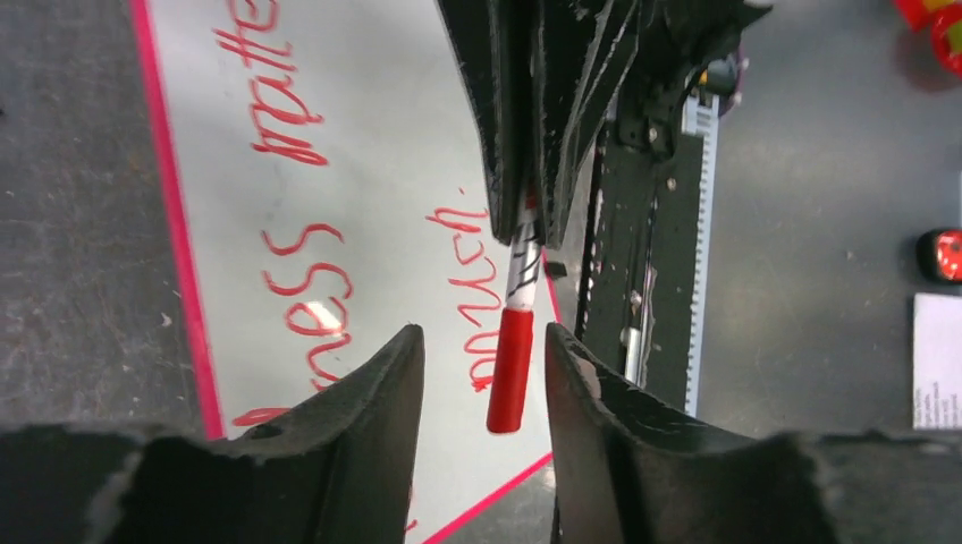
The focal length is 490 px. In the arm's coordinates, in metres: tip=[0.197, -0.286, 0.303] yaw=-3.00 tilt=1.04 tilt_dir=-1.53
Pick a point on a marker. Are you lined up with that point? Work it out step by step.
Marker: pixel (515, 337)
Going straight down, the gripper lands at: (440, 341)
Error right in the image ≈ 0.012 m
Error up in the image ≈ -0.001 m
Image right, in the arm's axes = (cos(yaw), sin(yaw)) = (cos(-3.00), sin(-3.00)) = (-0.990, -0.141)
Image up, in the arm's axes = (-sin(yaw), cos(yaw)) = (0.141, -0.990)
Move = error right × image right + error up × image up = 0.012 × (-0.990, -0.141) + (-0.001) × (0.141, -0.990) = (-0.012, -0.001) m
Target = tip + move = (0.197, -0.286) + (-0.012, -0.001) = (0.185, -0.287) m
Distance to move = √((-0.012)² + (-0.001)²) = 0.012 m
Lined up (within 0.02 m)? 0.012 < 0.02, so yes
